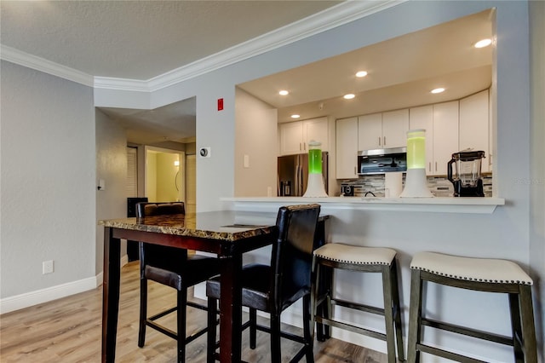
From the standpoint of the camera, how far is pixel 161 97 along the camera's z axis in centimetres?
302

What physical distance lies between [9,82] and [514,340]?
160 inches

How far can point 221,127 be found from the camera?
8.25 feet

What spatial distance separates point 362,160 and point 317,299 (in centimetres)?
288

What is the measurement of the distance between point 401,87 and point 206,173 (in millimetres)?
2336

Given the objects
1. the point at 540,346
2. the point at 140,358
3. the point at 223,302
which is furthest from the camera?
the point at 140,358

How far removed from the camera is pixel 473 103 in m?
3.18

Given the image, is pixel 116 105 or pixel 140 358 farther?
pixel 116 105

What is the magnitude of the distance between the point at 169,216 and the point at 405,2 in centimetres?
203

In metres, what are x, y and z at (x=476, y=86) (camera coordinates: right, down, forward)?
(2.28, -1.06, 2.92)

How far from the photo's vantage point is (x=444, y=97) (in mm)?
3277

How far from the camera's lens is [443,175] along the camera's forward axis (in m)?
3.59

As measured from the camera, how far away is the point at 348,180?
173 inches

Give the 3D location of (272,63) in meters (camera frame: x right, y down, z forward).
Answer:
(0.00, -0.99, 2.20)

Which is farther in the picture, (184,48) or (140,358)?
(184,48)

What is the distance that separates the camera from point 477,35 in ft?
5.41

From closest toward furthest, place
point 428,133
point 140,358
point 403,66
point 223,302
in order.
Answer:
point 223,302
point 140,358
point 403,66
point 428,133

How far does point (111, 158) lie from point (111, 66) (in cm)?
124

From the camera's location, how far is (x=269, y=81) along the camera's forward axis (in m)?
2.32

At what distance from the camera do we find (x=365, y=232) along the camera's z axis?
70.3 inches

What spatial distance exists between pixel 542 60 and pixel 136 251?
4840 millimetres

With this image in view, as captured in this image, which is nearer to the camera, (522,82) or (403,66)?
(522,82)

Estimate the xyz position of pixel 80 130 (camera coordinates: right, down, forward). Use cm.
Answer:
(-212, -56, 289)
